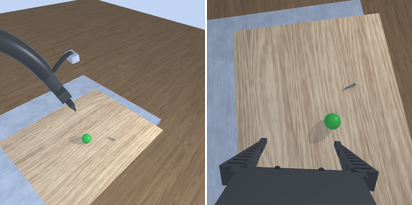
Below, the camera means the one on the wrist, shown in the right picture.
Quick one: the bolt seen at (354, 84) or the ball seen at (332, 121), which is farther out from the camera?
the bolt

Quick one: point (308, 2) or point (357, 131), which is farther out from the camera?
point (308, 2)

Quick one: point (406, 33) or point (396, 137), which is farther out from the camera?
point (406, 33)

